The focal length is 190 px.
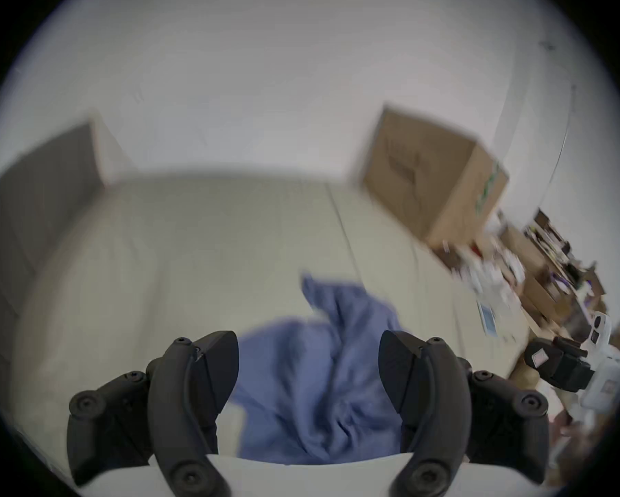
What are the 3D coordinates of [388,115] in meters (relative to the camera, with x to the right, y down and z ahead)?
(0.438, -0.747, 0.874)

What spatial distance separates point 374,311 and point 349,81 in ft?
3.414

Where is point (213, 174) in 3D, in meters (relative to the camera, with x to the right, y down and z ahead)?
(-0.489, -0.375, 0.865)

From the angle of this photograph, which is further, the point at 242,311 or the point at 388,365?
the point at 242,311

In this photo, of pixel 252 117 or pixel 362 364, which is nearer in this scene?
pixel 362 364

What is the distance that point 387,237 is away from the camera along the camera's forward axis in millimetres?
748

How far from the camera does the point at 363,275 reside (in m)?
0.538

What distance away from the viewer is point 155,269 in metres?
0.380

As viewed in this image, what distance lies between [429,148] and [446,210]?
0.930ft

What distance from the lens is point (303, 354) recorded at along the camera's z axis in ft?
1.023

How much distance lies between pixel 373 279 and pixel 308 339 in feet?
0.932

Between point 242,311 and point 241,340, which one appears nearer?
point 241,340

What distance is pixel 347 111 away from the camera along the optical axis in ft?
2.811

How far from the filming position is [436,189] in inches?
26.72

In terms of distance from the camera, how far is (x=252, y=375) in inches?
10.78

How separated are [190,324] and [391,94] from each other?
1.339m

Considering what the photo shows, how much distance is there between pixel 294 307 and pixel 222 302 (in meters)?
0.156

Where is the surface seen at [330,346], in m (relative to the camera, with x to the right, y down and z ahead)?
(0.040, 0.189, 0.348)

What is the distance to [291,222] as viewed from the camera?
0.665 m

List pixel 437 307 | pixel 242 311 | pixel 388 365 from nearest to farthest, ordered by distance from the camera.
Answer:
pixel 388 365 → pixel 242 311 → pixel 437 307

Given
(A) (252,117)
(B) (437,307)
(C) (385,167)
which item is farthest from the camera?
(C) (385,167)

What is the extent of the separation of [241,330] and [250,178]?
0.784 m

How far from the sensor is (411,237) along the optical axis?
0.814 m
